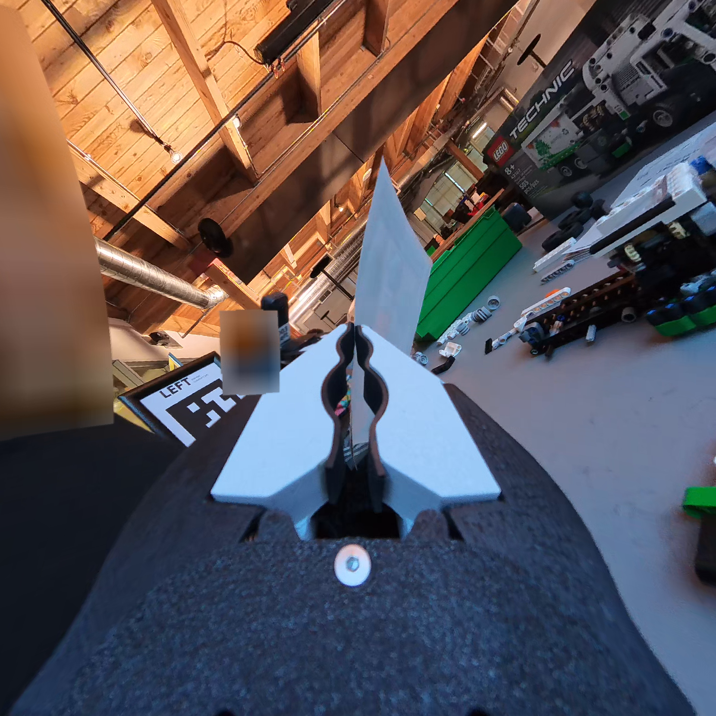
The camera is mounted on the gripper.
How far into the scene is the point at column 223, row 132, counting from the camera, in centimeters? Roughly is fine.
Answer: 320
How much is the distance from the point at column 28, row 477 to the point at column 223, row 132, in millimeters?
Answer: 4068
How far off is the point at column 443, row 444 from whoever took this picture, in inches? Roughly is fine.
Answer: 3
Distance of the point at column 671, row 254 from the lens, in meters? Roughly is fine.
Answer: 0.17
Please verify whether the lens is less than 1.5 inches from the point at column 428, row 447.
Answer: nope
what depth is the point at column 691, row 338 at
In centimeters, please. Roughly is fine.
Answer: 16
